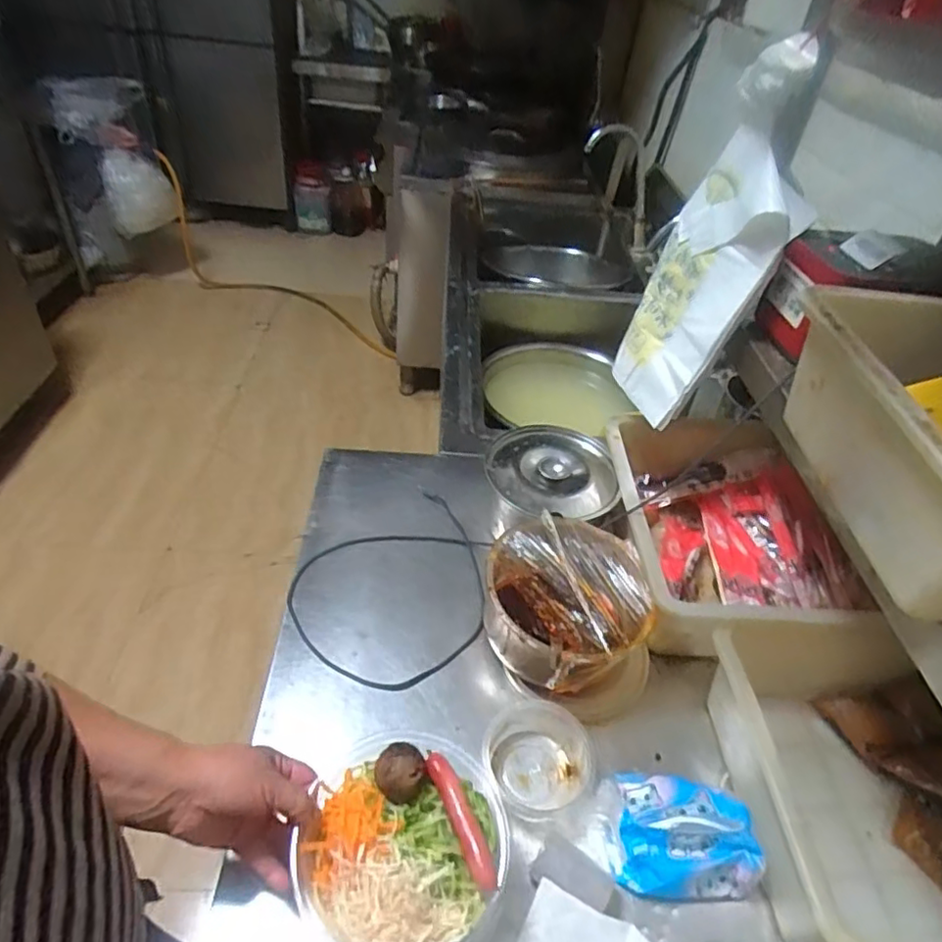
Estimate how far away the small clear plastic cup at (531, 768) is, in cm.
59.3
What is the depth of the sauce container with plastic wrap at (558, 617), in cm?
67.3
